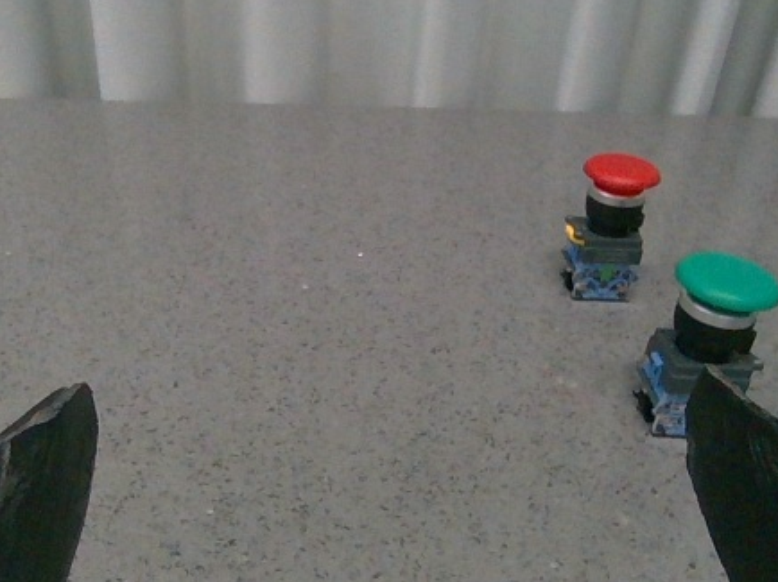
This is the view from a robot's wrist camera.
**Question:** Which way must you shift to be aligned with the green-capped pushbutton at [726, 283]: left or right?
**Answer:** right

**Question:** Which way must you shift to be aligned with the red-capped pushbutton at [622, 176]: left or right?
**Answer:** right

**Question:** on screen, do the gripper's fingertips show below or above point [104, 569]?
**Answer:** above

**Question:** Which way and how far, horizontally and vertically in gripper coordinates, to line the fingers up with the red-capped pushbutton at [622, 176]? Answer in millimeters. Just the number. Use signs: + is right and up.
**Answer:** 150, -80

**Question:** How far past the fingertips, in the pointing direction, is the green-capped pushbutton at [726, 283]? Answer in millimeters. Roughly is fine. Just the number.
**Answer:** 156

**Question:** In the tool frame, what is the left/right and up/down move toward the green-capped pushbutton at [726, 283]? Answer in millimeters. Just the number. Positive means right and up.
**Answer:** 153, -80

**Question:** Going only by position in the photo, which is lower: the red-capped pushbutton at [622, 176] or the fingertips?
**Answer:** the fingertips

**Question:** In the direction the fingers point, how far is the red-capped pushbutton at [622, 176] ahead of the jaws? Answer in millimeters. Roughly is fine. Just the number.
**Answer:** 257

